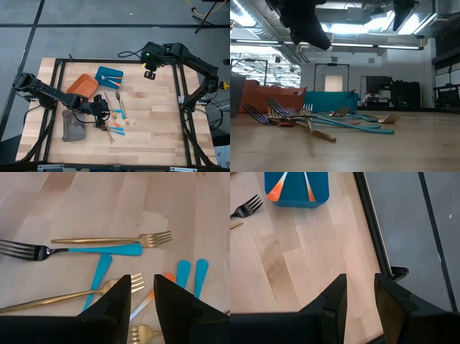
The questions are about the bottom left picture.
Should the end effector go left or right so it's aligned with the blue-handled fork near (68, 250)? From what I can see, left.
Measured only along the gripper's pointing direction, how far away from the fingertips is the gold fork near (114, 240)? That'd be 16.6 cm.
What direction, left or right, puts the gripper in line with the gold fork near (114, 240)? Easy: left.
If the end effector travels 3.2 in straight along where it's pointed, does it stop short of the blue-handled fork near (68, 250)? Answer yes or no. Yes
